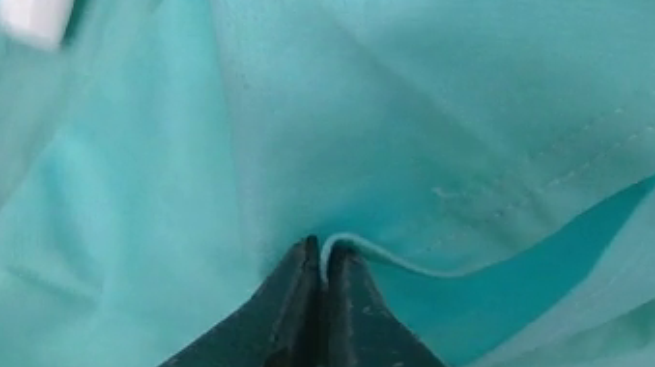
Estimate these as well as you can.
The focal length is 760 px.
Horizontally in the photo, is the path from the teal cloth seen at (572, 8) to the white label to the right or to the left?
Left.
Would the fingertips undershoot the teal cloth seen at (572, 8) if the gripper advanced 2.8 cm? Return a boolean.
True
Suppose the gripper extends 4 cm forward. Do the fingertips end up beyond the point level with the white label? Return a boolean.
False
